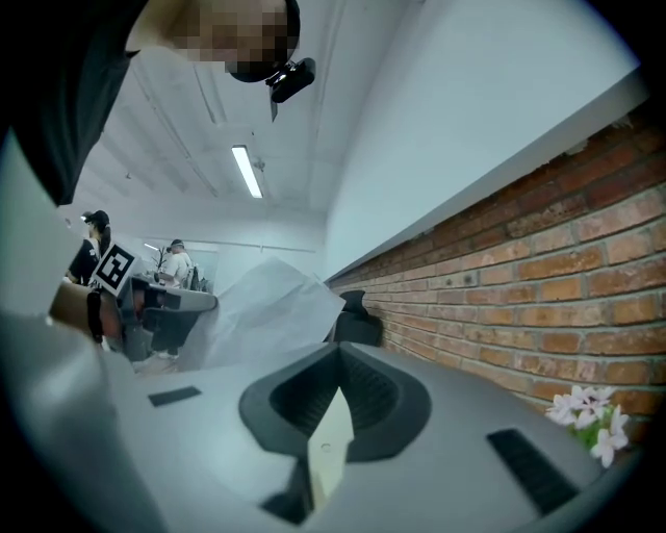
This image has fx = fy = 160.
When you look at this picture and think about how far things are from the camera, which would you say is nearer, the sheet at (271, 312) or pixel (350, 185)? sheet at (271, 312)
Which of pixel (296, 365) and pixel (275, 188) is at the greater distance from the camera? pixel (275, 188)
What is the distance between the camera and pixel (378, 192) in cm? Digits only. 91.4
